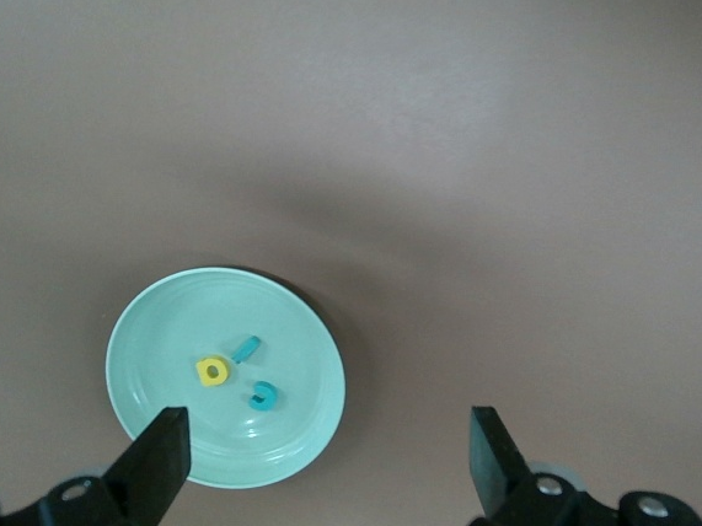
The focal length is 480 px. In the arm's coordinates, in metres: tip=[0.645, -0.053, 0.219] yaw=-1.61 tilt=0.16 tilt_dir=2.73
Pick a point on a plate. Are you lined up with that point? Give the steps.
Plate: at (198, 314)
Going straight down, the gripper lands at: (365, 245)
Offset right in the image ≈ -0.141 m
Offset up in the image ≈ -0.058 m
Image right, in the arm's axes = (cos(yaw), sin(yaw)) = (cos(-1.61), sin(-1.61)) = (-0.039, -0.999)
Image up, in the arm's axes = (-sin(yaw), cos(yaw)) = (0.999, -0.039)
Move = offset right * image right + offset up * image up = -0.141 * (-0.039, -0.999) + (-0.058) * (0.999, -0.039) = (-0.052, 0.143) m
Goal = tip + move = (0.645, -0.053) + (-0.052, 0.143) = (0.593, 0.090) m
Length of the move = sqrt((-0.052)^2 + 0.143^2) = 0.152 m
Lined up (within 0.02 m)? 0.152 >= 0.02, so no
